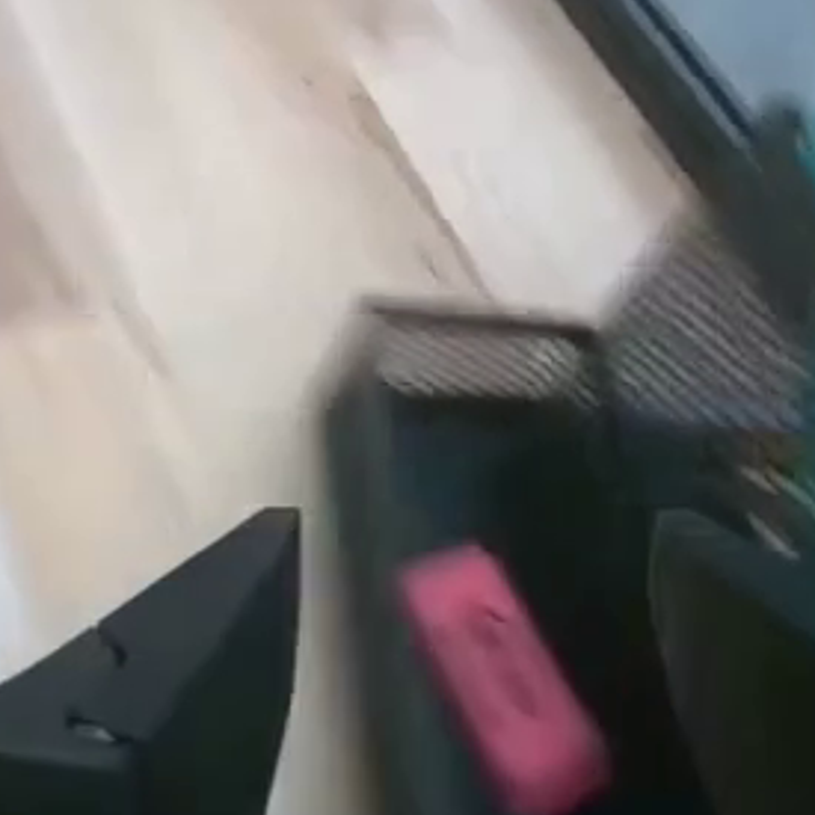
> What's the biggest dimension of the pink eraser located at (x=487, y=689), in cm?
5.5
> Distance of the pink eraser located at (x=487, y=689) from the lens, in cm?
18.3
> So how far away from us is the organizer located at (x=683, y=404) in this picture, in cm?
18.7
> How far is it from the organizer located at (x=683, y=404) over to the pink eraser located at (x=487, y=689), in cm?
6.7
